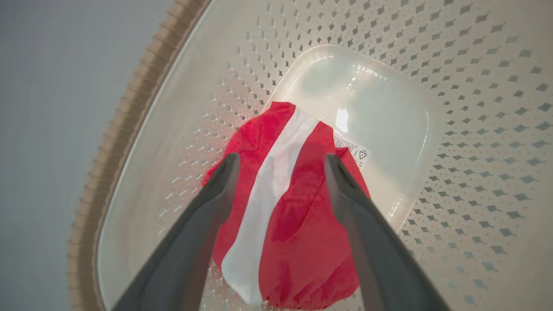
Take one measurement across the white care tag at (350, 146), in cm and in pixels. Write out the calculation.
Actual size ≈ 4.1 cm
Endpoints: (339, 136), (366, 161)
Size in the image = sqrt((366 - 339)^2 + (161 - 136)^2) = 37 px
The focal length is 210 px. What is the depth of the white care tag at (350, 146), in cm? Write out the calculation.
Distance = focal length * actual size / size in the image = 210 * 4.1 / 37 = 23.3 cm
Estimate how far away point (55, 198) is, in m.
0.28
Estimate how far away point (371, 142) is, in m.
0.24
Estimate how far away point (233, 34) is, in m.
0.12
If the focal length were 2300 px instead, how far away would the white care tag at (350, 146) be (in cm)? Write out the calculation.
Distance = focal length * actual size / size in the image = 2300 * 4.1 / 37 = 254.9 cm
